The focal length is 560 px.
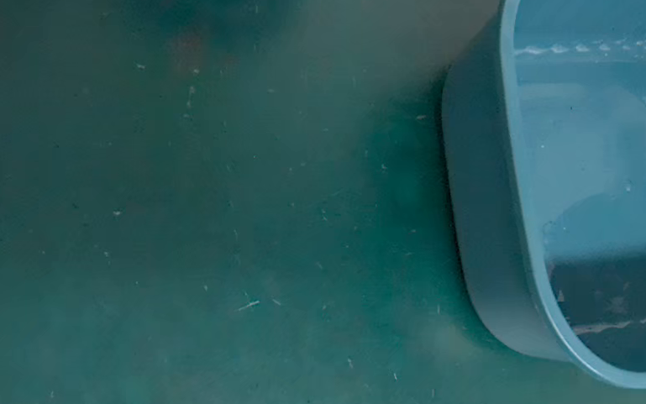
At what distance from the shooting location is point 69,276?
20.6cm

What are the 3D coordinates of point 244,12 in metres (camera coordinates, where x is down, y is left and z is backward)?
(-0.072, 0.032, -0.252)

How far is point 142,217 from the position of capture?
0.220 m

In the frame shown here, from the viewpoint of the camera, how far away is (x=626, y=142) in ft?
1.002

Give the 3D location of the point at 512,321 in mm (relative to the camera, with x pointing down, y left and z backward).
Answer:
(46, -76, -223)

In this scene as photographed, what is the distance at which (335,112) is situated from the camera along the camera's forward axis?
256 millimetres

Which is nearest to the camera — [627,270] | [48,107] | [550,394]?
[48,107]

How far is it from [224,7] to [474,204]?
0.129 m

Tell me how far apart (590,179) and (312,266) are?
0.156 m

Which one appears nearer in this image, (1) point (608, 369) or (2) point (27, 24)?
(1) point (608, 369)

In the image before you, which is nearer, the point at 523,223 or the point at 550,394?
the point at 523,223

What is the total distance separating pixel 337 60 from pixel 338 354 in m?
0.121

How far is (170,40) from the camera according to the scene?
0.239 m

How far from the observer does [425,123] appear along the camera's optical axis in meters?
0.271

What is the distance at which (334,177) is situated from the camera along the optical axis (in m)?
0.250

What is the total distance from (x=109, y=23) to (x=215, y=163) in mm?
63

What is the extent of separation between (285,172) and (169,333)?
0.078m

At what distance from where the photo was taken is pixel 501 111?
0.212 m

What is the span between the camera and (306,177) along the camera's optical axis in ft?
0.805

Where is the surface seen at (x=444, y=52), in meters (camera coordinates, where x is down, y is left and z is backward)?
(-0.064, -0.058, -0.282)

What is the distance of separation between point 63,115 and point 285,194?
0.288ft

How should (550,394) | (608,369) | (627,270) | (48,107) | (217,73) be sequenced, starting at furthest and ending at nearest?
(627,270) > (550,394) > (217,73) > (48,107) > (608,369)
